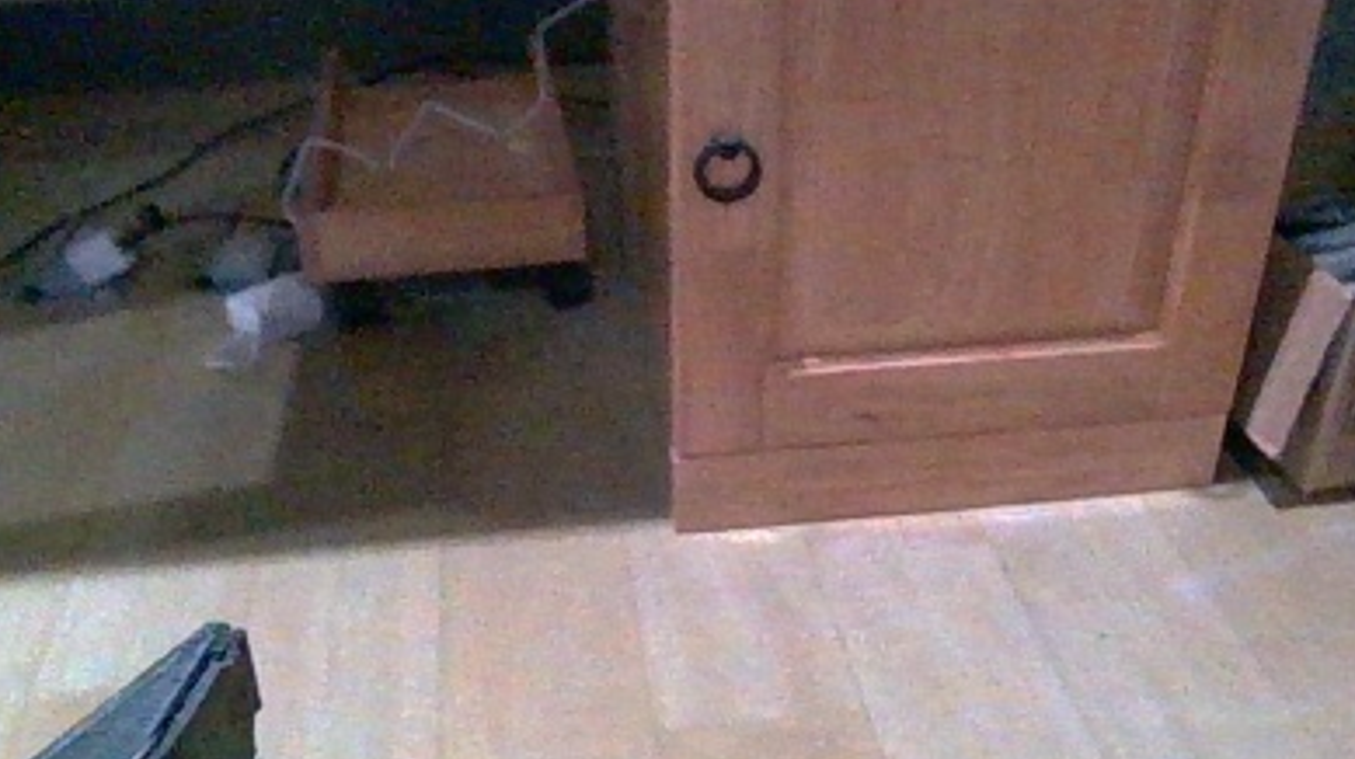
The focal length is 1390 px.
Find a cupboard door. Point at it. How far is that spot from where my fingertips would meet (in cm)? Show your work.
Where the fingertips would meet: pixel (803, 679), depth ≈ 10.0 cm
Cupboard door: pixel (990, 78), depth ≈ 86.4 cm
Ahead = object depth - fingertip depth = 86.4 - 10.0 = 76.4 cm
Right of the fingertips ≈ 17.7 cm
Down from the fingertips ≈ -20.3 cm
Distance = √(ahead² + right² + down²) = √(76.4² + 17.7² + (-20.3)²) = 81.0 cm
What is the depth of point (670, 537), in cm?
100.0
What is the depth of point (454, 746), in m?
0.84
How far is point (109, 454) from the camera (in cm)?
110.2
